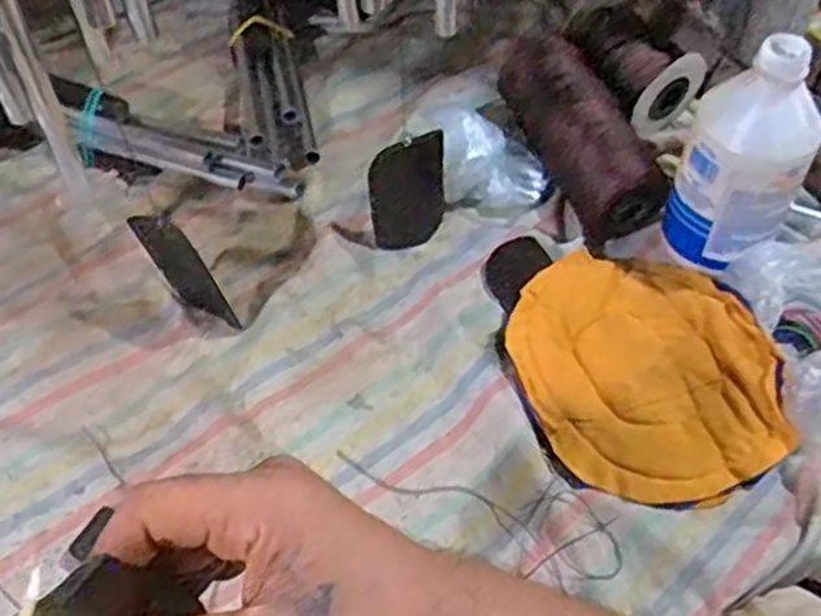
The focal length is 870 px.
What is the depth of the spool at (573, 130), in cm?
62.3
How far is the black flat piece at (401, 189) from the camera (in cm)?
58.0
